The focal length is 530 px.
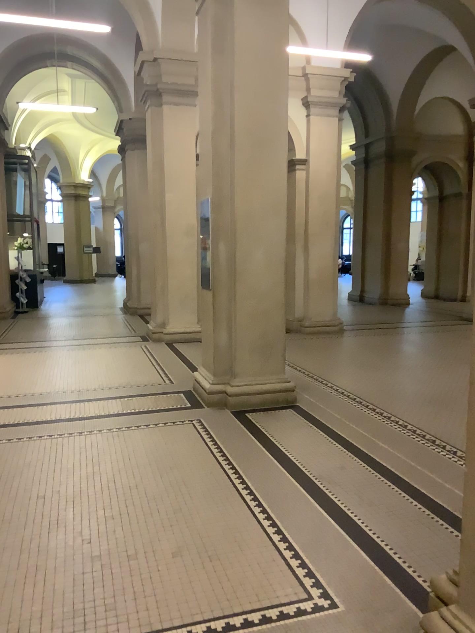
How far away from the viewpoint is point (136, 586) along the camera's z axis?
2402 mm

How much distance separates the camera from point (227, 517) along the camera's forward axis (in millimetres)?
3020

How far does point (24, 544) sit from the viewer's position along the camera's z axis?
275cm

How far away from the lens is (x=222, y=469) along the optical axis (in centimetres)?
367

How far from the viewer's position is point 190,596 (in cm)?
233

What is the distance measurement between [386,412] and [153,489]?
2.44 meters

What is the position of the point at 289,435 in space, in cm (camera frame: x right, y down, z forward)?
(44, 104, 436)

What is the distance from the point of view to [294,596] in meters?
2.34

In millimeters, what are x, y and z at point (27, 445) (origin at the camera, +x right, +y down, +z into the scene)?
(-1655, 1072, 4152)

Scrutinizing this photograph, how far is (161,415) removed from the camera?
4859 millimetres

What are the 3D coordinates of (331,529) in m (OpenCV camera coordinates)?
(0.52, 1.21, 2.89)

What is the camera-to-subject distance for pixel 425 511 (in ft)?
10.1

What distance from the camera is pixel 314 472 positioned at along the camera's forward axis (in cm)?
363

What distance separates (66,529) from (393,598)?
1.72m

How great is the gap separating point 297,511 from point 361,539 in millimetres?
422
